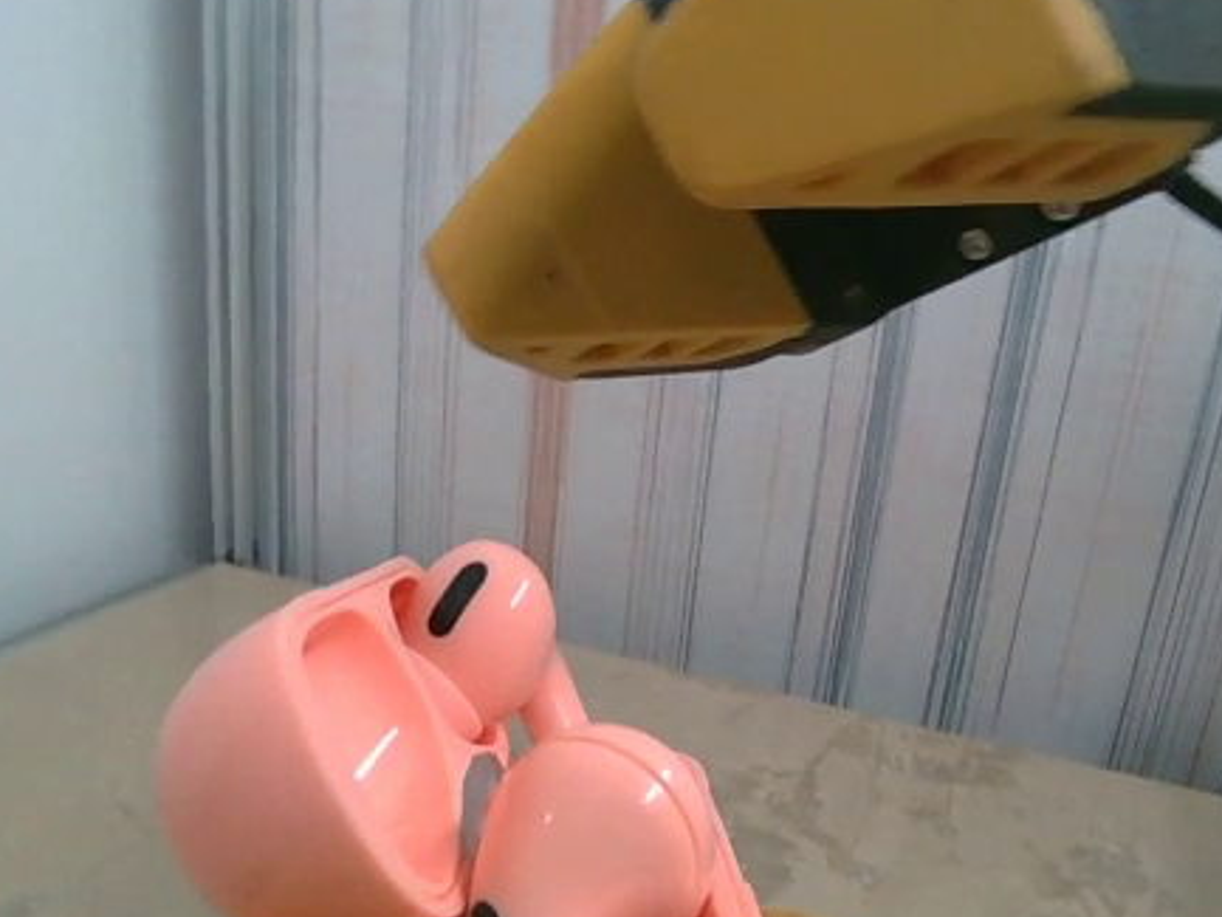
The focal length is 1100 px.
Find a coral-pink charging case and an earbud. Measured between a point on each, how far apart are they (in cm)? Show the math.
Coral-pink charging case: pixel (309, 763), depth ≈ 5.9 cm
Earbud: pixel (591, 876), depth ≈ 6.4 cm
Difference across the image ≈ 1.7 cm
Depth difference = 6.4 − 5.9 = 0.5 cm
Distance = √(difference across the image² + depth difference²) = √(1.7² + 0.5²) = 1.8 cm
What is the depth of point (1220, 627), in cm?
65.7
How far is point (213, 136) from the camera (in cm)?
78.8
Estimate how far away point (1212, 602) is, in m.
0.66
